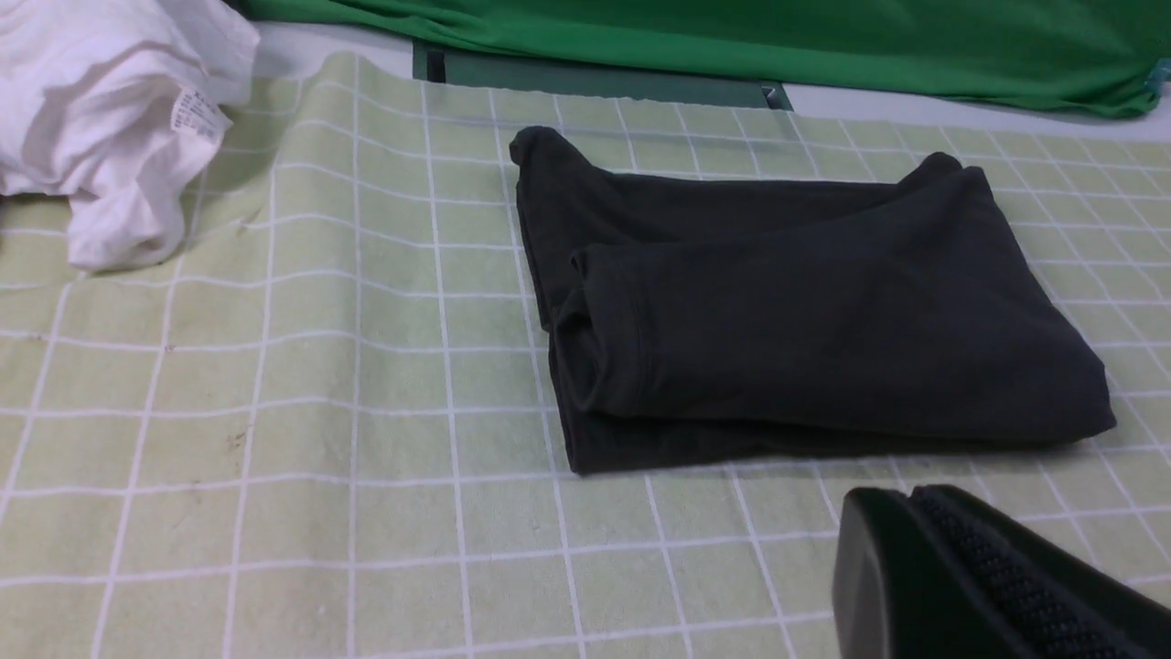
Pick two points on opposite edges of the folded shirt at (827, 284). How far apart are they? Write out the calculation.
Real size ≈ 31.3 cm
Opposite edges: (536, 302), (1031, 272)
Apparent size = √((1031 - 536)² + (302 - 272)²) = 496 px
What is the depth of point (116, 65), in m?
0.417
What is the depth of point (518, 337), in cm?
45.8
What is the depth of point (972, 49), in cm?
71.3
